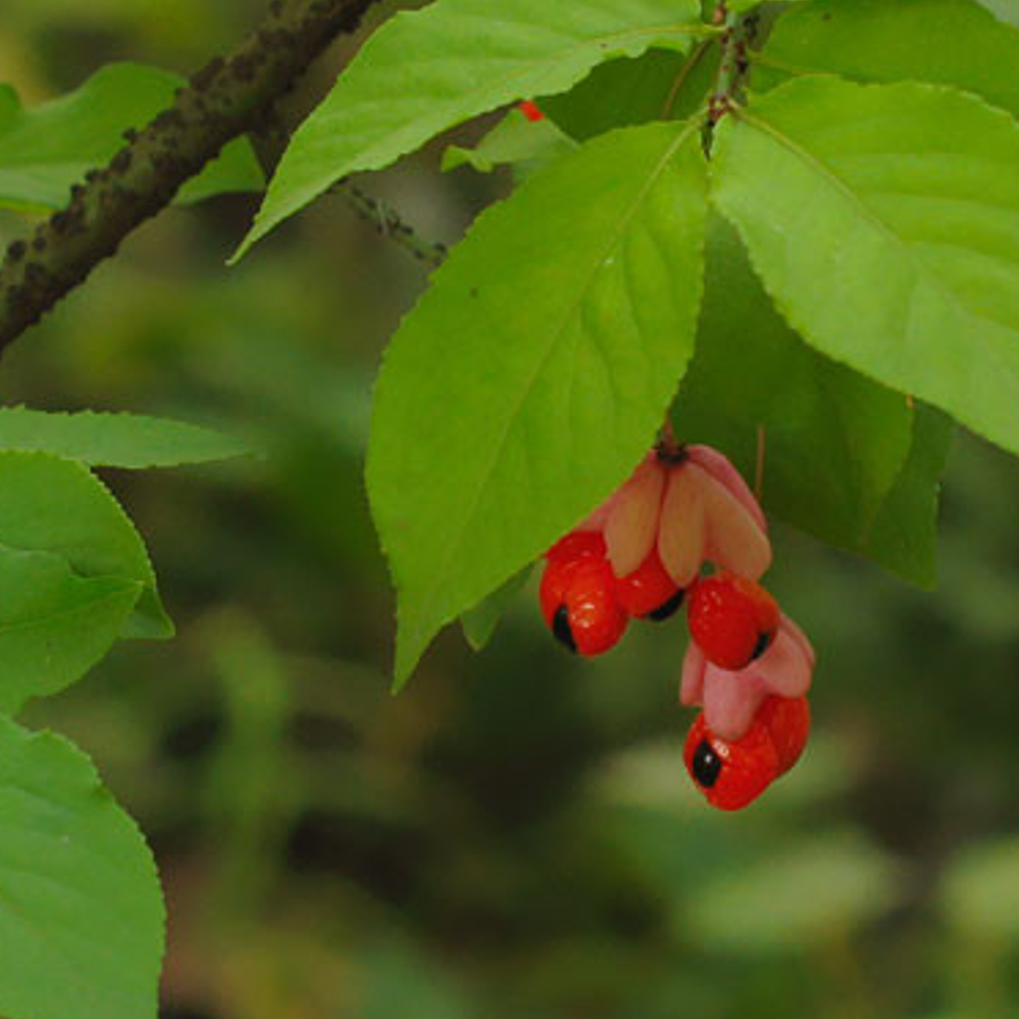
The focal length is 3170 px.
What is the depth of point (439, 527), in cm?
20.3
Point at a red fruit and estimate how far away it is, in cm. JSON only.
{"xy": [749, 751], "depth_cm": 23.9}
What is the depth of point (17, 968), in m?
0.19
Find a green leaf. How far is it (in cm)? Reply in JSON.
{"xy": [532, 371], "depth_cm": 20.1}
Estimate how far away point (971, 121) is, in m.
0.20
